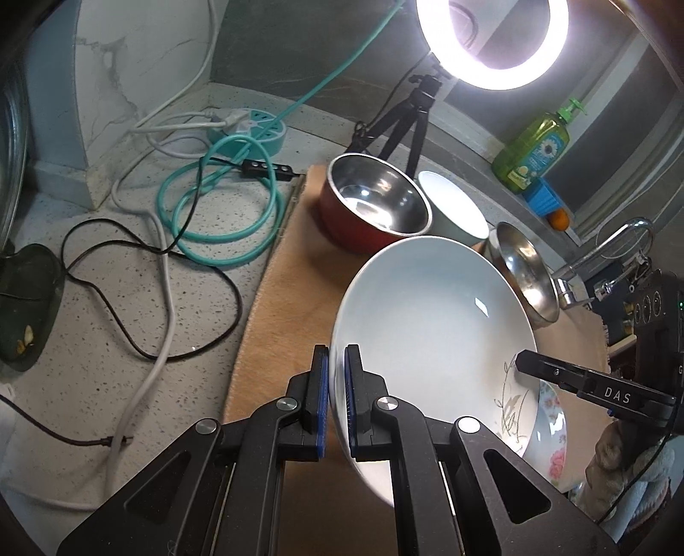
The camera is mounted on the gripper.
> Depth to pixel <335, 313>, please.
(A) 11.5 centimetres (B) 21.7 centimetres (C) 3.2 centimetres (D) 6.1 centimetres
(B) 21.7 centimetres
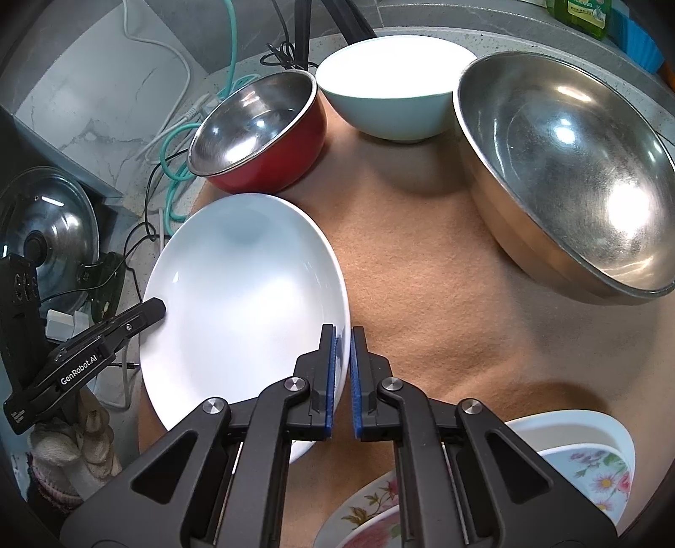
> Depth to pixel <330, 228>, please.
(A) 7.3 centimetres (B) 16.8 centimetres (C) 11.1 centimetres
(B) 16.8 centimetres
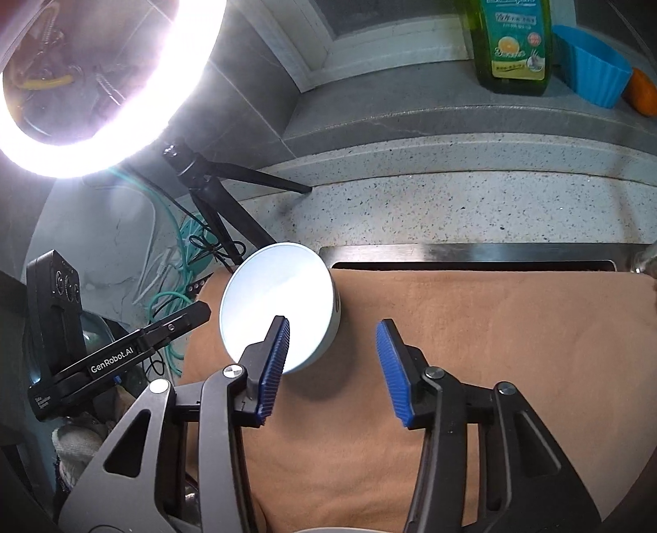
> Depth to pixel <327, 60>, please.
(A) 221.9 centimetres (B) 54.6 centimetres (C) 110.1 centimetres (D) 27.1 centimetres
(D) 27.1 centimetres
